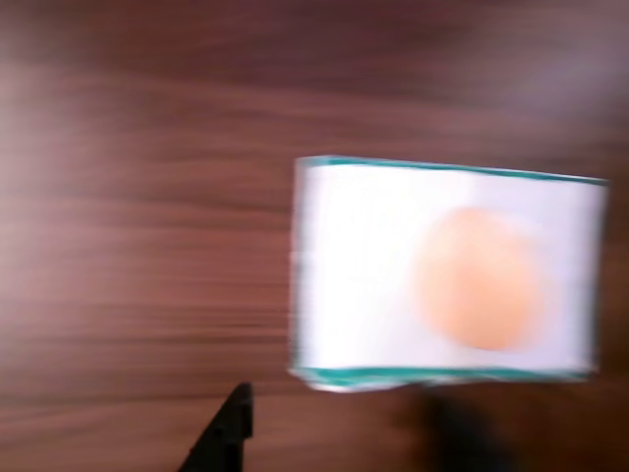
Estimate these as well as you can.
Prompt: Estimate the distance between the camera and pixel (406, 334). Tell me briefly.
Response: From the lens, pixel (406, 334) is about 21.0 centimetres away.

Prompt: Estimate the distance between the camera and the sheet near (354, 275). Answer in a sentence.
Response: From the lens, the sheet near (354, 275) is about 20.5 centimetres away.

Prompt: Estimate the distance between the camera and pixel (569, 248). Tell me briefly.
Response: From the lens, pixel (569, 248) is about 23.1 centimetres away.

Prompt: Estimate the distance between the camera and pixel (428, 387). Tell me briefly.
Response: From the lens, pixel (428, 387) is about 21.3 centimetres away.

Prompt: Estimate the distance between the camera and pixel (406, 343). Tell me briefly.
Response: From the lens, pixel (406, 343) is about 21.0 centimetres away.

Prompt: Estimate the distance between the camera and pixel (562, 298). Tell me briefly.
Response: From the lens, pixel (562, 298) is about 22.9 centimetres away.

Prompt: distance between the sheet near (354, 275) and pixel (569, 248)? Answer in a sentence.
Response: The distance separating the sheet near (354, 275) and pixel (569, 248) is roughly 15.1 centimetres.

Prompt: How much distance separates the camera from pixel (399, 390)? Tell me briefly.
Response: The range from the camera to pixel (399, 390) is 20.9 centimetres.

